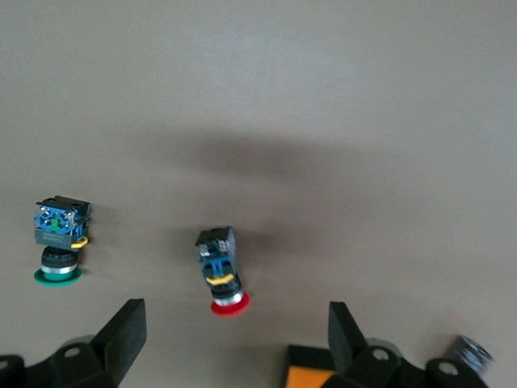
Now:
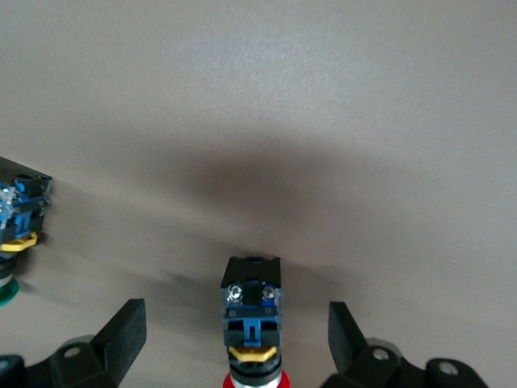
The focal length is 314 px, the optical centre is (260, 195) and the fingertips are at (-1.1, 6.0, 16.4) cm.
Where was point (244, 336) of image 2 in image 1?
[213, 271]
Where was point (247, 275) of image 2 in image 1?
[210, 238]
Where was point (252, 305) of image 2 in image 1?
[214, 253]
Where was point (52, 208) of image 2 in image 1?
[92, 220]
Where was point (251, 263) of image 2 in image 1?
[213, 231]
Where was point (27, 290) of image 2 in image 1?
[85, 273]
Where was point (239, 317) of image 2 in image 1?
[208, 260]
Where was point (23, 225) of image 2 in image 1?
[79, 232]
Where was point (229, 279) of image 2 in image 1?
[200, 240]
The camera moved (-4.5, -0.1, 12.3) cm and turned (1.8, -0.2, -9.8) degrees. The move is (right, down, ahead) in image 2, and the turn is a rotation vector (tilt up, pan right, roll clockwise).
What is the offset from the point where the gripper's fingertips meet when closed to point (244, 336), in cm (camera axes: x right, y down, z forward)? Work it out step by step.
In image 1: (213, 271)
Lens distortion: small
Corrected for the turn = (213, 271) rotated by (-1.8, 0.2, 9.8) degrees = (201, 272)
Shift in y = 272 - 336 = -64 px
Pixels from centre = 272 - 195 = 77 px
Depth = (focal length * move down - pixels from centre * move ahead) / shift = (314 * (-0.1) - 77 * 12.3) / (-64) = (-31.4 - 947.1) / (-64) = -978.5 / (-64) = 15.3 cm
Right of the camera = (x - centre x) * depth / focal length = (244 - 260) * 15.3 / 314 = -0.8 cm
Down from the camera = (y - centre y) * depth / focal length = (336 - 195) * 15.3 / 314 = 6.9 cm
Offset = (right, down, depth) - fingertips = (-0.8, 6.9, 15.3) - (-1.1, 6.0, 16.4) = (0.3, 0.9, -1.1) cm
Would closing now pinch that exact spot? yes
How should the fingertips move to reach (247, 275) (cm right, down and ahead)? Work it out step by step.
In image 1: (210, 238)
Lens distortion: small
Corrected for the turn = (210, 238) rotated by (-1.8, 0.2, 9.8) degrees = (203, 239)
Shift in x = 203 - 247 = -44 px
Pixels from centre = 203 - 260 = -57 px
Depth = (focal length * move right - pixels from centre * move ahead) / shift = (314 * (-4.5) - (-57) * 12.3) / (-44) = (-1413 - (-701.1)) / (-44) = -711.9 / (-44) = 16.2 cm
Right of the camera = (x - centre x) * depth / focal length = (247 - 260) * 16.2 / 314 = -0.7 cm
Down from the camera = (y - centre y) * depth / focal length = (275 - 195) * 16.2 / 314 = 4.1 cm
Offset = (right, down, depth) - fingertips = (-0.7, 4.1, 16.2) - (-1.1, 6.0, 16.4) = (0.4, -1.9, -0.2) cm
Would closing now pinch that exact spot? no
